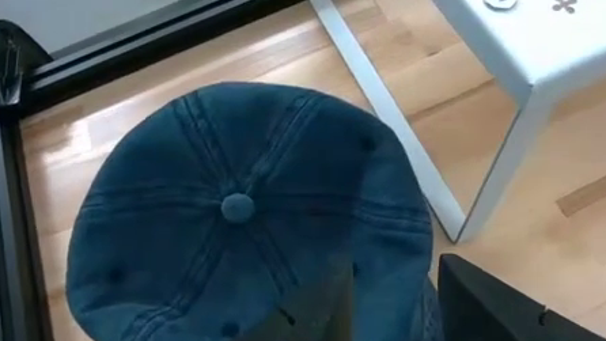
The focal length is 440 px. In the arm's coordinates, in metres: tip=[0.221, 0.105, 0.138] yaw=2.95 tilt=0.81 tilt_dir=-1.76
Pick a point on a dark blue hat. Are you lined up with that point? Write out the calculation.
Dark blue hat: pixel (237, 258)
Where the gripper would land if it went straight down: (381, 333)
Offset right in the image ≈ -0.075 m
Offset up in the image ≈ 0.041 m
Image right, in the arm's axes = (cos(yaw), sin(yaw)) = (cos(2.95), sin(2.95)) = (-0.982, 0.190)
Image up, in the arm's axes = (-sin(yaw), cos(yaw)) = (-0.190, -0.982)
Move = offset right × image right + offset up × image up = -0.075 × (-0.982, 0.190) + 0.041 × (-0.190, -0.982) = (0.066, -0.055) m
New position = tip + move = (0.221, 0.105) + (0.066, -0.055) = (0.287, 0.050) m
Length of the move = √(0.066² + (-0.055)²) = 0.086 m
Lined up (within 0.02 m)? 0.086 ≥ 0.02, so no
